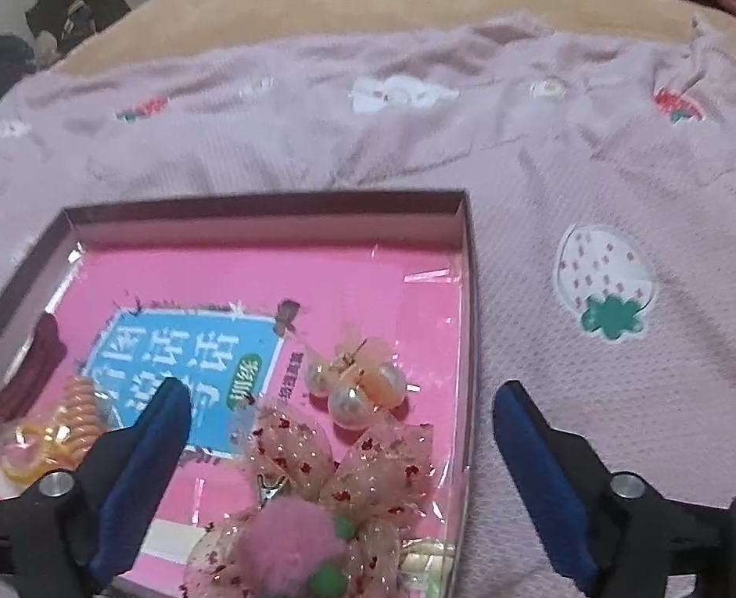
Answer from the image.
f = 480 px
- the surface at (35, 219) or the surface at (246, 62) farther away: the surface at (246, 62)
- farthest of the surface at (92, 182) and the surface at (478, 559): the surface at (92, 182)
- depth separation the surface at (394, 537) to the surface at (263, 380): 8.0 cm
- the surface at (565, 205) distance to camera: 28.0 cm
- the surface at (478, 559) / the surface at (92, 182) distance: 43.0 cm
- the surface at (35, 219) to the surface at (263, 380) straight line: 31.6 cm
